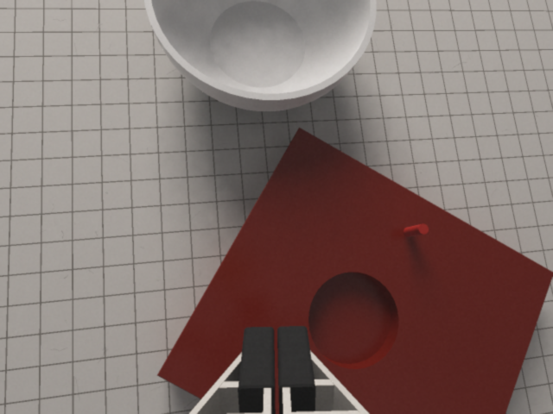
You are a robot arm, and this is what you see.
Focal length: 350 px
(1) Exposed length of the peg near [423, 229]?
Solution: Approx. 1.6 cm
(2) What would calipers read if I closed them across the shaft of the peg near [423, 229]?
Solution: Approx. 0.5 cm
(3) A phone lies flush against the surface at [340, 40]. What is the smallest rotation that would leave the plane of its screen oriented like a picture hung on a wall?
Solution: Approx. 38 deg
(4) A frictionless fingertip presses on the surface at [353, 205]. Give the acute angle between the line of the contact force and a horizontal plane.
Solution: Approx. 90 deg
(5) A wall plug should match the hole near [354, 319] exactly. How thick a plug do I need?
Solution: Approx. 4.8 cm
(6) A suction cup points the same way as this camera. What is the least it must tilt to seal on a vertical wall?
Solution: Approx. 78 deg
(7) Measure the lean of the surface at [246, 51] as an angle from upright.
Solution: Approx. 90 deg
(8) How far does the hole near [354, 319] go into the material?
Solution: Approx. 1.0 cm
